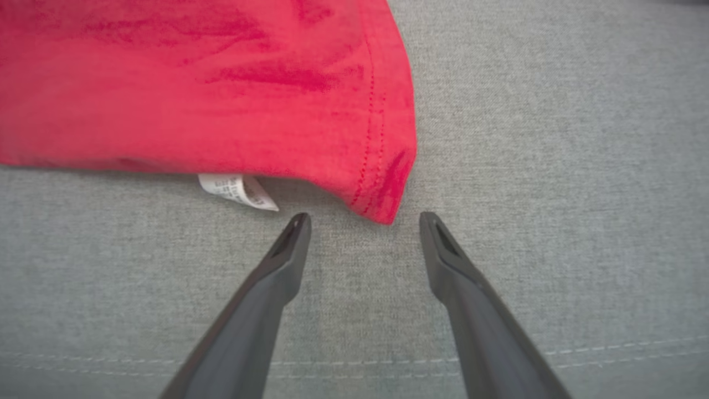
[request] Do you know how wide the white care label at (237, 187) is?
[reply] 1 cm.
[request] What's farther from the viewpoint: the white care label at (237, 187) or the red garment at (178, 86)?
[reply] The red garment.
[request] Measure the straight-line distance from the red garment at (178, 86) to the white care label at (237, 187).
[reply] 6 cm.
